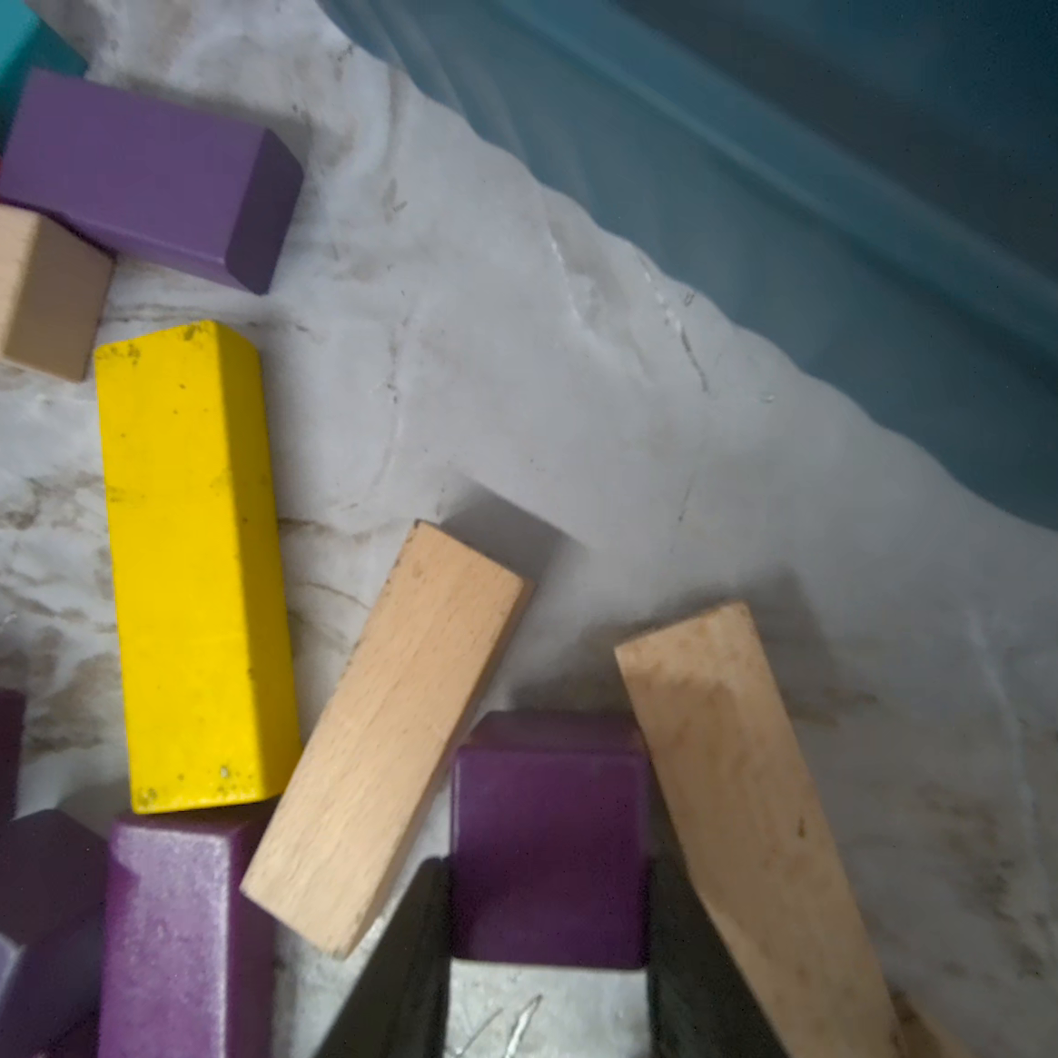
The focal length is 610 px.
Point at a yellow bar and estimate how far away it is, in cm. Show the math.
Pixel: (213, 736)
Opposite edges: (114, 573), (279, 558)
Apparent span = √((279 − 114)² + (573 − 558)²) = 166 px
Actual span ≈ 3.2 cm
Distance from the camera = focal length × actual span ÷ apparent span = 610 × 3.2 ÷ 166 = 11.8 cm
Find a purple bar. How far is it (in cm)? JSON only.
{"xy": [190, 959], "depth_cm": 11.7}
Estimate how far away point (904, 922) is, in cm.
11.3
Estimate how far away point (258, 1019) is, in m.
0.12
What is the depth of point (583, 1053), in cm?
12.0
